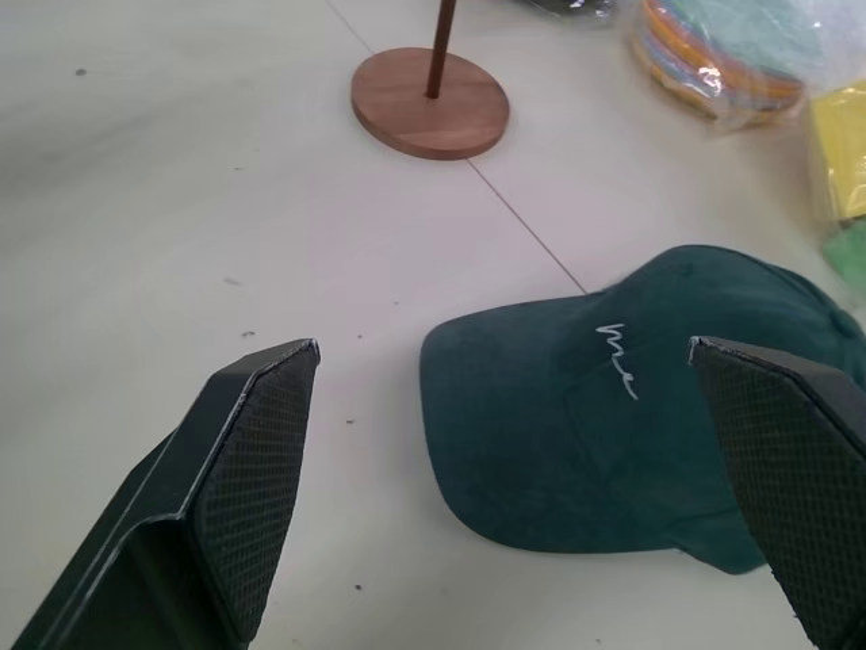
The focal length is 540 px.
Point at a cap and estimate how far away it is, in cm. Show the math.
Pixel: (573, 443)
Opposite edges: (622, 552), (655, 259)
Size in pixels = sqrt((655 - 622)^2 + (552 - 259)^2) = 295 px
True size ≈ 15.8 cm
Depth = focal length * true size / size in pixels = 540 * 15.8 / 295 = 28.9 cm
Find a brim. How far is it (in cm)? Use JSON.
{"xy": [518, 480], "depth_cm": 27.7}
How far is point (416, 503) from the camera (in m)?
0.283
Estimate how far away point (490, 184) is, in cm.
43.9
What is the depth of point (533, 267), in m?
0.399
